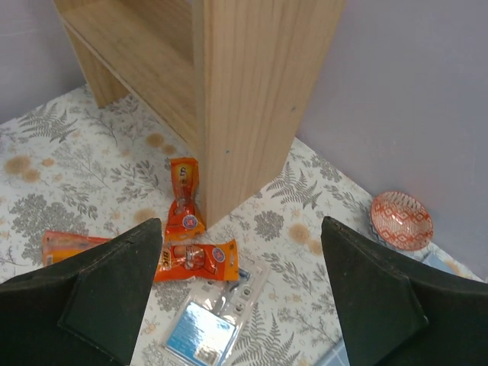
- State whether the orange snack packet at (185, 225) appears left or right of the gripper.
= left
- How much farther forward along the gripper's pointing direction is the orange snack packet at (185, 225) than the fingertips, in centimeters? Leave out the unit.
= 20.2
